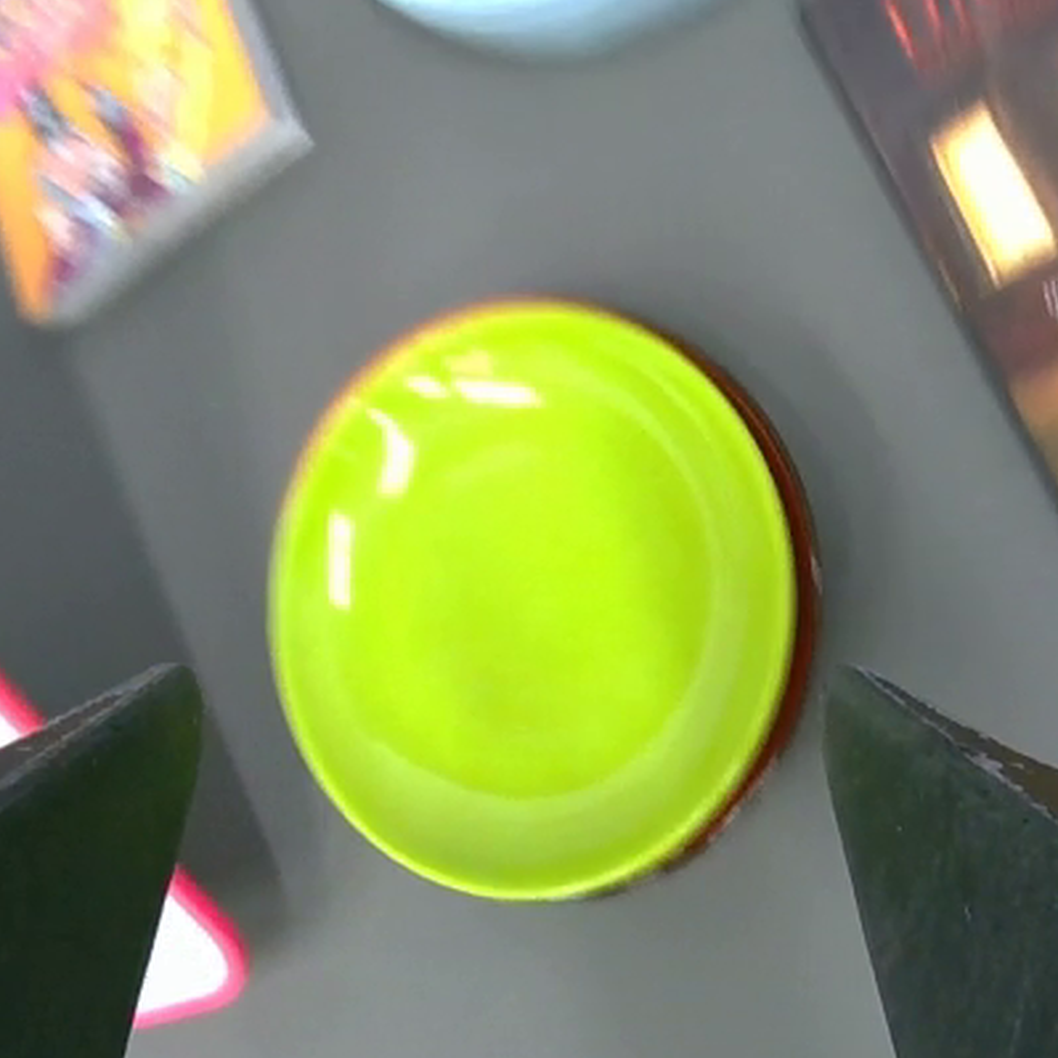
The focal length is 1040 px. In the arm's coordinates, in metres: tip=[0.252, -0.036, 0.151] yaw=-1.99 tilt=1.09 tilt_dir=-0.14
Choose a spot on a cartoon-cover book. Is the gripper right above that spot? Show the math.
Cartoon-cover book: pixel (125, 110)
Going straight down, the gripper lands at: (723, 692)
Error right in the picture ≈ -0.212 m
Error up in the picture ≈ 0.203 m
Picture right, in the arm's axes = (cos(yaw), sin(yaw)) = (cos(-1.99), sin(-1.99)) = (-0.407, -0.913)
Picture up, in the arm's axes = (-sin(yaw), cos(yaw)) = (0.913, -0.407)
Move = error right · picture right + error up · picture up = -0.212 · (-0.407, -0.913) + 0.203 · (0.913, -0.407) = (0.272, 0.111) m
Target = tip + move = (0.252, -0.036) + (0.272, 0.111) = (0.524, 0.075) m
Distance to move = √(0.272² + 0.111²) = 0.294 m
Lined up (within 0.02 m)? 0.294 ≥ 0.02, so no
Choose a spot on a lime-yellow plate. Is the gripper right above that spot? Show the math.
Lime-yellow plate: pixel (531, 560)
Going straight down, the gripper lands at: (723, 692)
Error right in the picture ≈ -0.056 m
Error up in the picture ≈ 0.035 m
Picture right, in the arm's axes = (cos(yaw), sin(yaw)) = (cos(-1.99), sin(-1.99)) = (-0.407, -0.913)
Picture up, in the arm's axes = (-sin(yaw), cos(yaw)) = (0.913, -0.407)
Move = error right · picture right + error up · picture up = -0.056 · (-0.407, -0.913) + 0.035 · (0.913, -0.407) = (0.055, 0.037) m
Target = tip + move = (0.252, -0.036) + (0.055, 0.037) = (0.307, 0.001) m
Distance to move = √(0.055² + 0.037²) = 0.066 m
Lined up (within 0.02 m)? 0.066 ≥ 0.02, so no
